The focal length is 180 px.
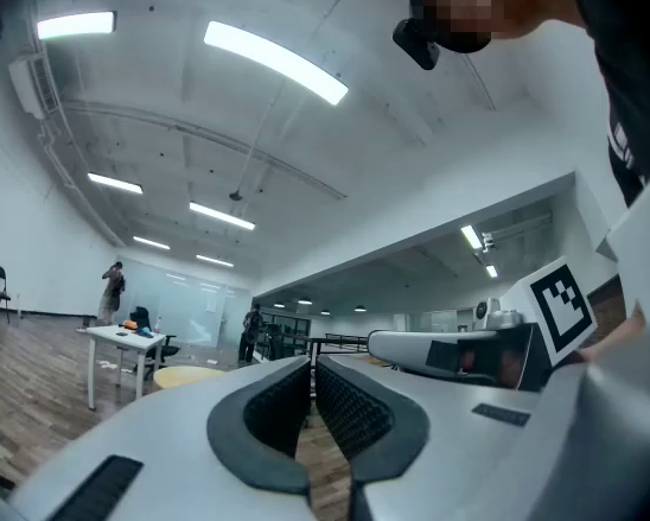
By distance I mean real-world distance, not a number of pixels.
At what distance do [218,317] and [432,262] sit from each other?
25.238ft

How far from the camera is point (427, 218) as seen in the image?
1749mm

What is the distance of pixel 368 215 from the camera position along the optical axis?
2.517 metres

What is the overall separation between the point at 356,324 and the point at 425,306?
2.910 metres

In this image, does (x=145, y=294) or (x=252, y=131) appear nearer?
(x=252, y=131)

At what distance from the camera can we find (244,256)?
666.0 cm

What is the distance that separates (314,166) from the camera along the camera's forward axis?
268.2 centimetres

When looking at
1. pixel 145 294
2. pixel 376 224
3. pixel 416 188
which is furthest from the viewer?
pixel 145 294

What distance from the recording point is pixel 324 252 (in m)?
3.229

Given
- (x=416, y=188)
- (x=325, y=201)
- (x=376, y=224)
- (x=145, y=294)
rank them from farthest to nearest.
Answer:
(x=145, y=294) → (x=325, y=201) → (x=376, y=224) → (x=416, y=188)

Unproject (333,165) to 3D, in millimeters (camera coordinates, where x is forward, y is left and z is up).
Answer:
(2647, -152, 1487)

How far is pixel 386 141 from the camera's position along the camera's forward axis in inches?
86.25

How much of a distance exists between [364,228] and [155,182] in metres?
4.695

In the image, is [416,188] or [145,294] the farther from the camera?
[145,294]

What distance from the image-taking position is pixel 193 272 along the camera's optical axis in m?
5.546

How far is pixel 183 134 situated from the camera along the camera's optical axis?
1878 mm

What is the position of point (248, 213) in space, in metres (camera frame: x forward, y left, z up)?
(4.217, 1.908, 1.214)

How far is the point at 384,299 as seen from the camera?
7.235m

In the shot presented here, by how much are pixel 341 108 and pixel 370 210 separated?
1.381 meters

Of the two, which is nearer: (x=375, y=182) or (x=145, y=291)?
(x=375, y=182)

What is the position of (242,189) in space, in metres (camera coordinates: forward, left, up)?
(3.413, 1.704, 1.514)

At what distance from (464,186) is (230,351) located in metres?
6.923

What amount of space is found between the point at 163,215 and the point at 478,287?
35.110ft
